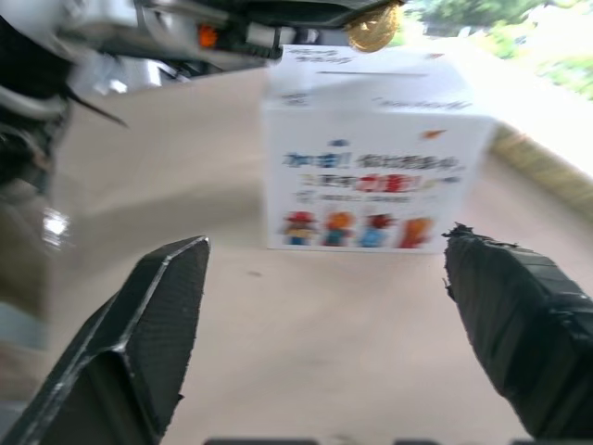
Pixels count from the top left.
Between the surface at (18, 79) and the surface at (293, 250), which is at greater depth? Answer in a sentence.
Of the two, the surface at (18, 79) and the surface at (293, 250), the farther is the surface at (293, 250).
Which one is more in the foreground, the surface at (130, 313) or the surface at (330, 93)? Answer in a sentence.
Comparing how far the surface at (130, 313) and the surface at (330, 93) are from the camera, the nearer is the surface at (130, 313).
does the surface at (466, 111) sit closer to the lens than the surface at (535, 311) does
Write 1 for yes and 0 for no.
0
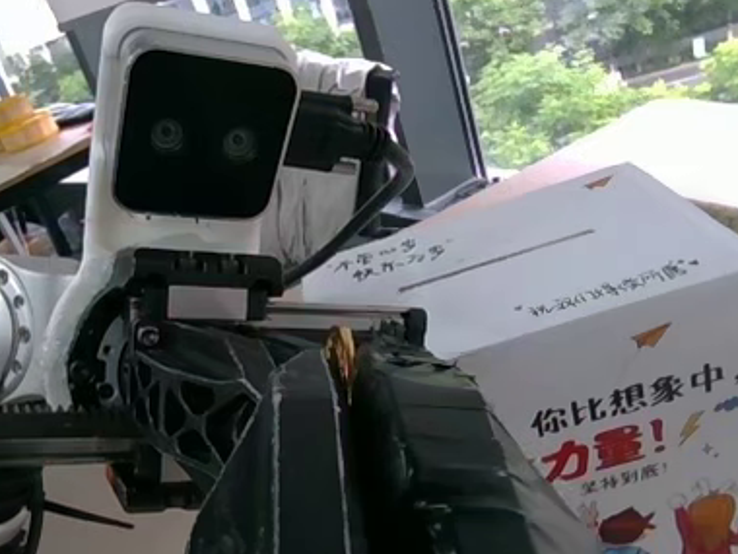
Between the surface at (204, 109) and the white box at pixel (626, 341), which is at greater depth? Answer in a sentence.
Of the two, the surface at (204, 109) and the white box at pixel (626, 341), the farther is the white box at pixel (626, 341).
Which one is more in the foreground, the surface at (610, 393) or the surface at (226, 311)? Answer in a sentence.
Comparing how far the surface at (610, 393) and the surface at (226, 311) are from the camera, the nearer is the surface at (226, 311).
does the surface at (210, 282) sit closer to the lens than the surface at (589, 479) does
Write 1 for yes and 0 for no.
1
